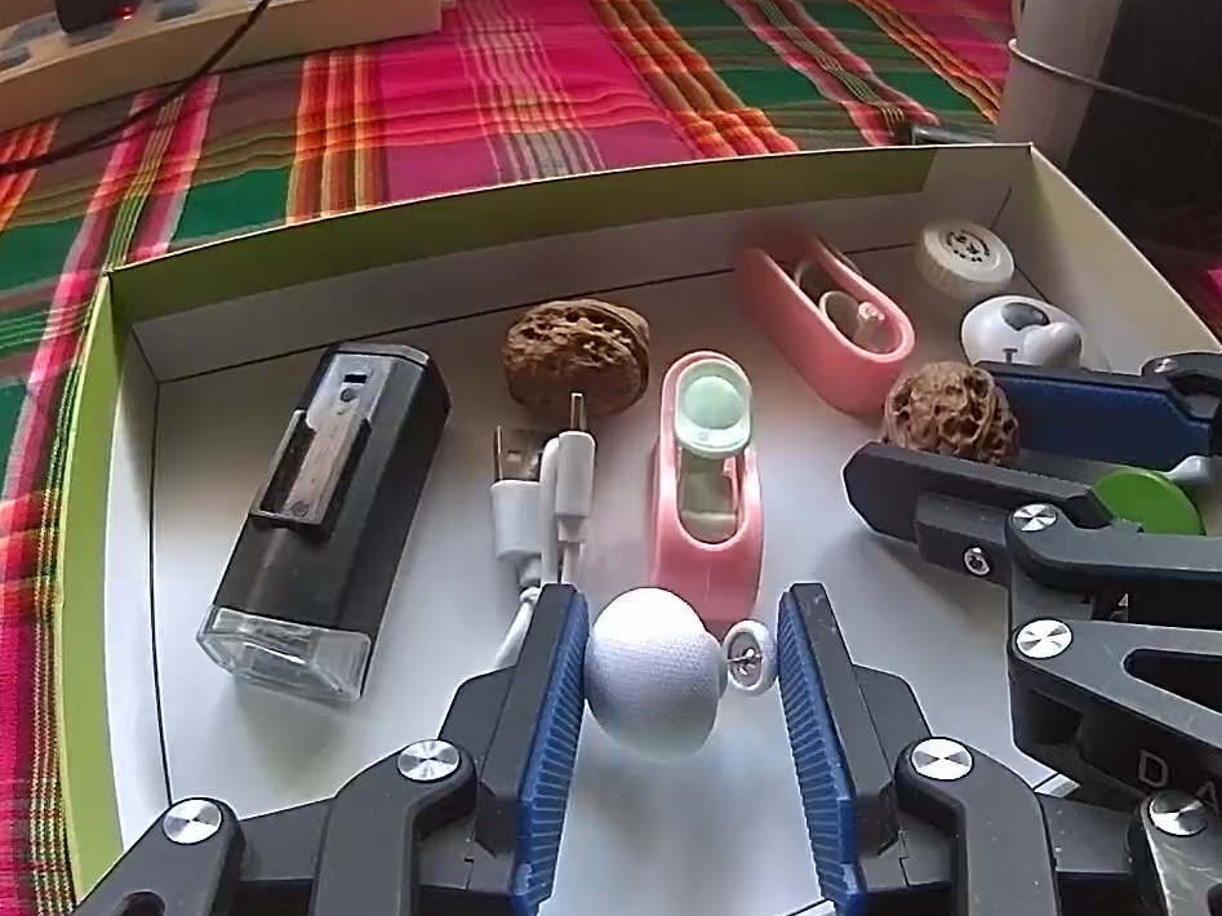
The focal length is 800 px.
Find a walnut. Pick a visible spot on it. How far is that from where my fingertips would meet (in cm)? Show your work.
Where the fingertips would meet: at (681, 613), depth ≈ 13.1 cm
Walnut: at (591, 347), depth ≈ 14.8 cm
Ahead = object depth - fingertip depth = 14.8 - 13.1 = 1.7 cm
Right of the fingertips ≈ -1.7 cm
Down from the fingertips ≈ -4.6 cm
Straight-line distance = sqrt(ahead^2 + right^2 + down^2) = sqrt(1.7^2 + (-1.7)^2 + (-4.6)^2) = 5.2 cm
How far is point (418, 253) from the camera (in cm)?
16.0
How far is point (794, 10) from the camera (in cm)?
35.2
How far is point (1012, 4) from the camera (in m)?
0.430
